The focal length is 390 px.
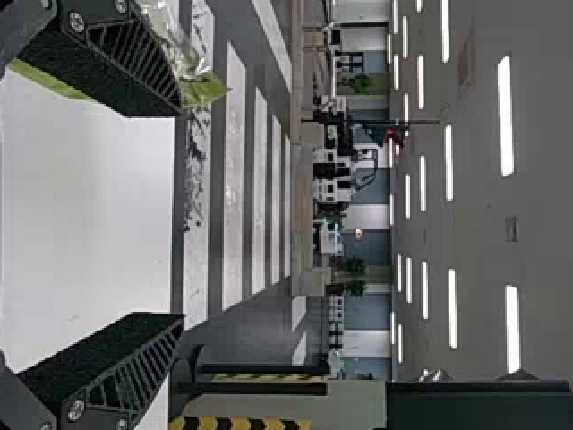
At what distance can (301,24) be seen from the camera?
6.950 metres

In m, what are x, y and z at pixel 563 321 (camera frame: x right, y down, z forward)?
(2.167, 0.838, 2.834)

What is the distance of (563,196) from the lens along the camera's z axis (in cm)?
283.9

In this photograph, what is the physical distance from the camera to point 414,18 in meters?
8.729

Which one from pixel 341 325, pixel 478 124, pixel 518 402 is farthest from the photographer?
pixel 341 325

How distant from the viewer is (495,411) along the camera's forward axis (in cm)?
138.0

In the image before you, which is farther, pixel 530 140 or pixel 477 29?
pixel 477 29

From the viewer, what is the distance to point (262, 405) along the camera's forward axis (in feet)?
8.011

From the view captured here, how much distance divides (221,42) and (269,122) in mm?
1777

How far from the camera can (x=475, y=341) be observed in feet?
16.182

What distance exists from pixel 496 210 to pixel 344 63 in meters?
8.863

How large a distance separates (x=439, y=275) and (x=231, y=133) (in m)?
5.179

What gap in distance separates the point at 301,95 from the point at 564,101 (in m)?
4.612

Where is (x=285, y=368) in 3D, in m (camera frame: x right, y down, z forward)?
(-0.001, 1.017, 2.595)

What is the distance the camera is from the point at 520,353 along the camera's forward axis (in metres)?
3.576

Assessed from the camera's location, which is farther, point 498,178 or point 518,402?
point 498,178

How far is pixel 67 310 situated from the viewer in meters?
0.416

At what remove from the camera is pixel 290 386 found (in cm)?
216.6

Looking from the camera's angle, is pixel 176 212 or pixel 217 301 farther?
pixel 217 301

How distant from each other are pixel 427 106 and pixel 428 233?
8.668ft

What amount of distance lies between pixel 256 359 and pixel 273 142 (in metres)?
2.661

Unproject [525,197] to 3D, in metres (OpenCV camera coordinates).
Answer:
(2.285, -0.164, 3.500)

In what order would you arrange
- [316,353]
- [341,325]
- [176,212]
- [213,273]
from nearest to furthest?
[176,212], [213,273], [316,353], [341,325]
